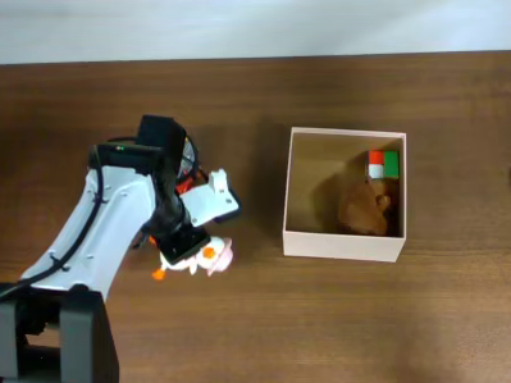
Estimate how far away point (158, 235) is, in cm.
76.4
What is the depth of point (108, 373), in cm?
50.3
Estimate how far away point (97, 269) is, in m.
0.51
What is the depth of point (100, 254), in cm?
51.7
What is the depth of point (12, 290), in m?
0.47
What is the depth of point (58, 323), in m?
0.50
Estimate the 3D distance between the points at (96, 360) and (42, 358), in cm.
5.5
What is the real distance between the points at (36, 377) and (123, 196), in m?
0.19
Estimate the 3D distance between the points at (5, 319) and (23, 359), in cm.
4.7
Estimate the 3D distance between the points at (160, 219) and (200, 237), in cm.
7.6
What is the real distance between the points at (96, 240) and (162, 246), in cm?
26.3
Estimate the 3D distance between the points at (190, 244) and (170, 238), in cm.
2.6
